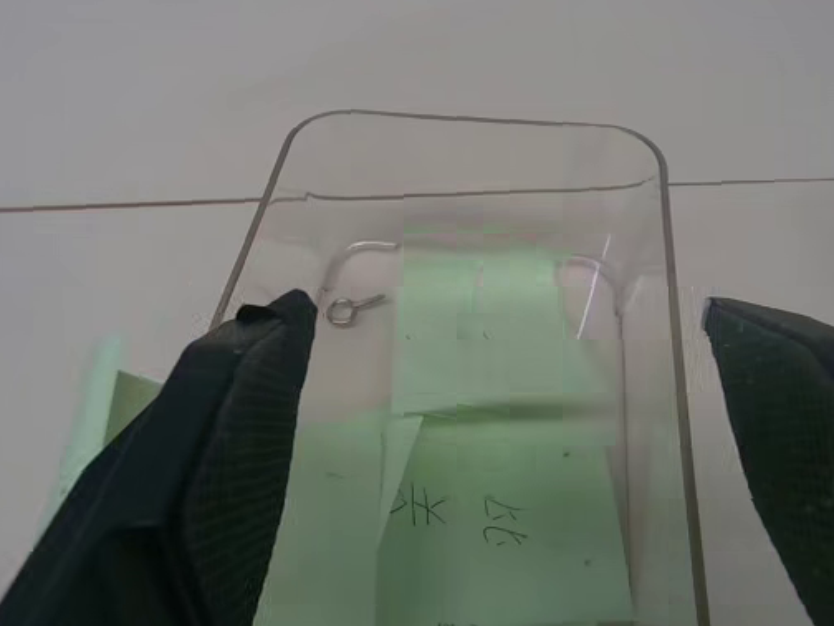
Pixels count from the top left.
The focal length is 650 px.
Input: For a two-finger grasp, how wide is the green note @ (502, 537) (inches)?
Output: 2.2 in wide.
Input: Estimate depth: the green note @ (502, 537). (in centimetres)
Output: 15.5 cm or so.
